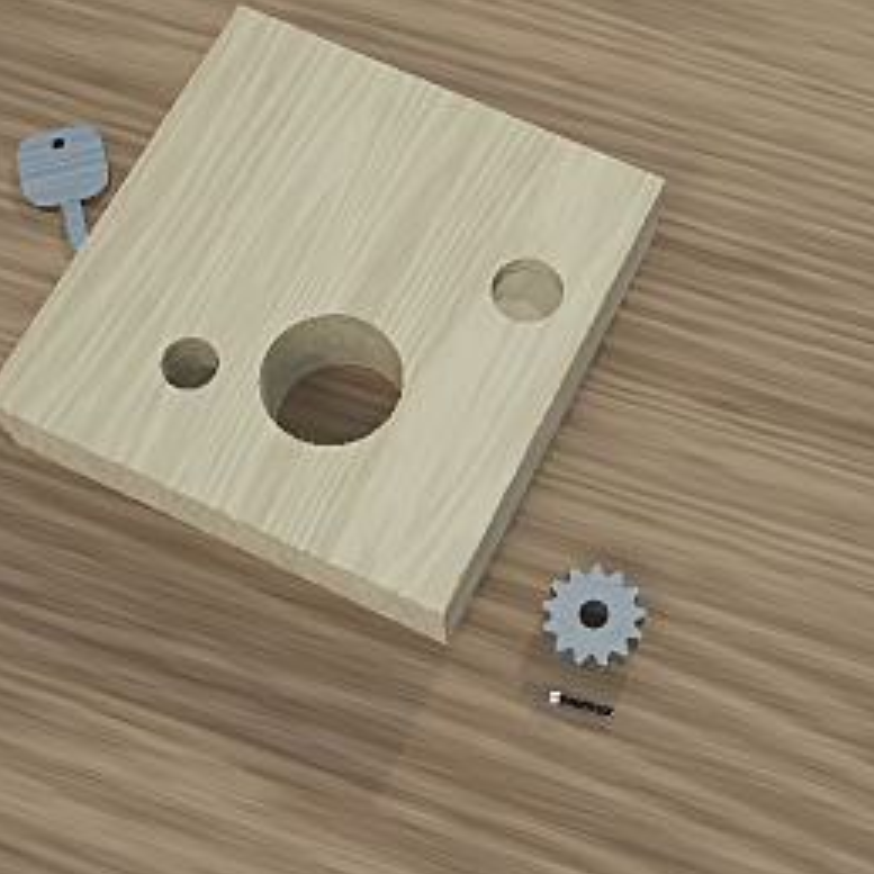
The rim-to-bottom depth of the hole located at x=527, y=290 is 7 mm.
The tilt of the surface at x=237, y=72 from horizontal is 0 deg.
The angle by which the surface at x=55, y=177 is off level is 0 deg.
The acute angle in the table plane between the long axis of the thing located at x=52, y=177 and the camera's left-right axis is 76 deg.
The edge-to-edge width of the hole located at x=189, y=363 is 16 mm.
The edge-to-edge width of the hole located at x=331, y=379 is 39 mm.
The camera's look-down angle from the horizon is 67 deg.
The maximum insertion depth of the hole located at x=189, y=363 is 18 mm.
